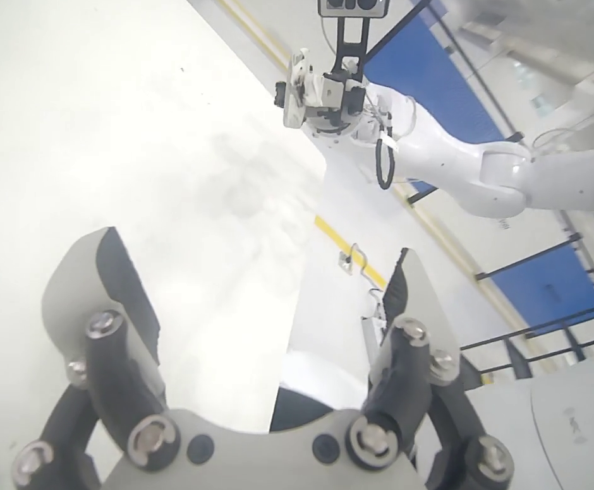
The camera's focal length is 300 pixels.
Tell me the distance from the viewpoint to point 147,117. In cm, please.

Roughly 34.5cm from the viewpoint.

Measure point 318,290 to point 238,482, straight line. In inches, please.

My estimate is 61.4in.

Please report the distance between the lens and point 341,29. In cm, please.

It's roughly 31.5cm from the lens.

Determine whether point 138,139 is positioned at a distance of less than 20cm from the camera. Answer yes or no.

No.

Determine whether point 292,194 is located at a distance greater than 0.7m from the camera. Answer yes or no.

No.

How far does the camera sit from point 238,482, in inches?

2.2in.

